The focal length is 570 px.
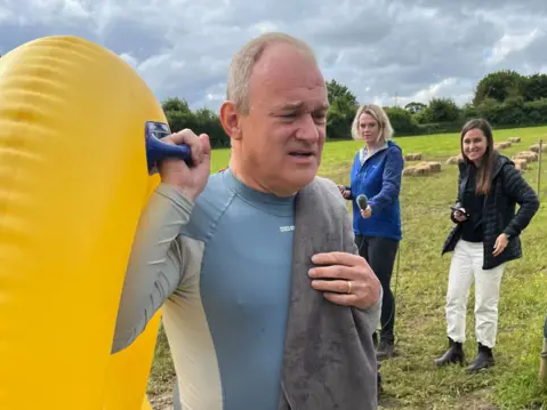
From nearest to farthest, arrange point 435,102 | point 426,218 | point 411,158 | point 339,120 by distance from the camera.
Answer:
point 426,218
point 411,158
point 339,120
point 435,102

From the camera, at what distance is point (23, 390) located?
1.07 meters

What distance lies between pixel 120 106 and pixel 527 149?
32.3m

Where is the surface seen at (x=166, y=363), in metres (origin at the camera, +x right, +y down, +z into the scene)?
(-0.99, 1.46, 5.25)

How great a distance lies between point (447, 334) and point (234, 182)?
4566 mm

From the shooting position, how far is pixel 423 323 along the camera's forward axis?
623cm

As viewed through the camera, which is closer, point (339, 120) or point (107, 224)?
point (107, 224)

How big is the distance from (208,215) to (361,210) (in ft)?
11.7

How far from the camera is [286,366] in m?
1.52

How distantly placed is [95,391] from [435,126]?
60715 millimetres

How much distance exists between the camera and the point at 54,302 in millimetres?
1095

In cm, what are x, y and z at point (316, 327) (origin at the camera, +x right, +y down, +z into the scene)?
(12, 33, 154)

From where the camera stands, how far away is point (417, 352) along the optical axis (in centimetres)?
541

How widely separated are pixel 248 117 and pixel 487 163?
3798mm

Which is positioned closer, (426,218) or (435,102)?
(426,218)

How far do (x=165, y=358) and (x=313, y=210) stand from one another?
415cm

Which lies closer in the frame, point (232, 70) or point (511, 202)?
point (232, 70)

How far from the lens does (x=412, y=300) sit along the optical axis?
22.9ft

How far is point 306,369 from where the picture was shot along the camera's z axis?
1523 mm

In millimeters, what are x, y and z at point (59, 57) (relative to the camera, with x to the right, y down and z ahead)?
(-480, -331, 1285)

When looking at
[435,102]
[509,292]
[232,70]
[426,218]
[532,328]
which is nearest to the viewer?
[232,70]

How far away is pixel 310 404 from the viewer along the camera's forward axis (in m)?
1.51

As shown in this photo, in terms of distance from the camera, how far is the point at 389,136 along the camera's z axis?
16.8 feet
